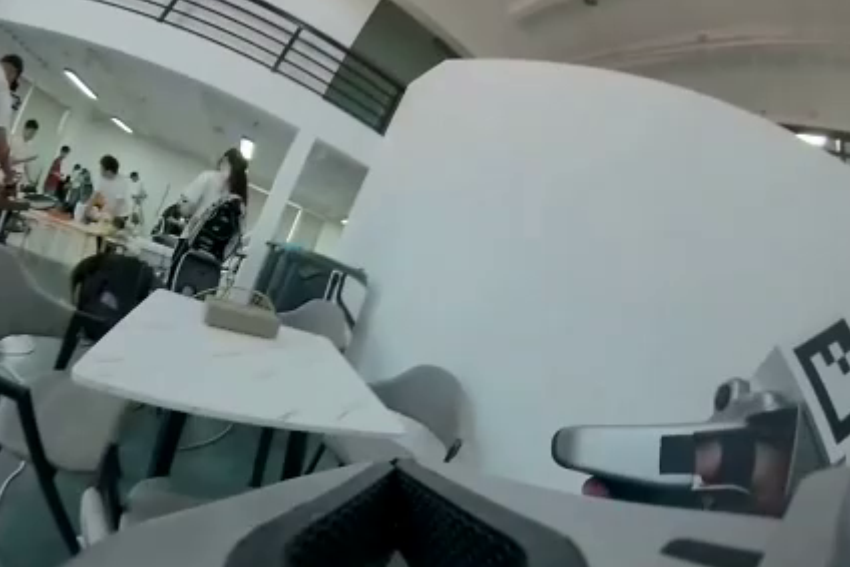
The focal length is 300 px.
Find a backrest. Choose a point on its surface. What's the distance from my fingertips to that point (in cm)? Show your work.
Where the fingertips would meet: at (405, 448), depth ~ 11.0 cm
Backrest: at (423, 393), depth ~ 137.1 cm
Ahead = object depth - fingertip depth = 137.1 - 11.0 = 126.1 cm
Right of the fingertips ~ 17.3 cm
Down from the fingertips ~ 33.7 cm
Straight-line distance = sqrt(ahead**2 + right**2 + down**2) = sqrt(126.1**2 + 17.3**2 + 33.7**2) = 131.7 cm
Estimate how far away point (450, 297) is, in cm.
175.5
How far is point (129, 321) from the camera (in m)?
0.617
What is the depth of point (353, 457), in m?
1.028
